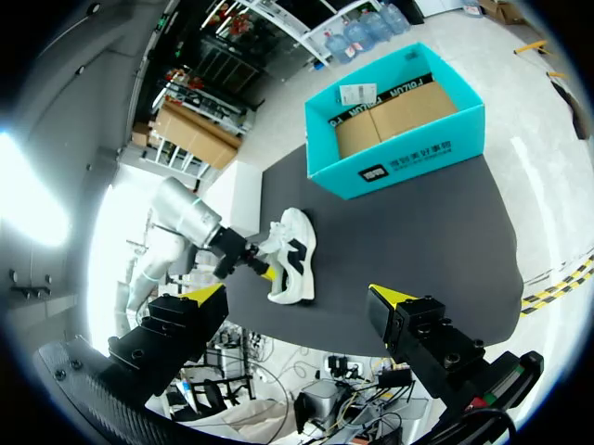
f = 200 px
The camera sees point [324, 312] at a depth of 48.3 cm.
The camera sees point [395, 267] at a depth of 38.6 cm.
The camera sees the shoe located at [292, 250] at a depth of 52.4 cm.
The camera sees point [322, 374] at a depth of 102.6 cm.
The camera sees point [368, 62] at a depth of 160.8 cm.
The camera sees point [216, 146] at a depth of 323.2 cm.
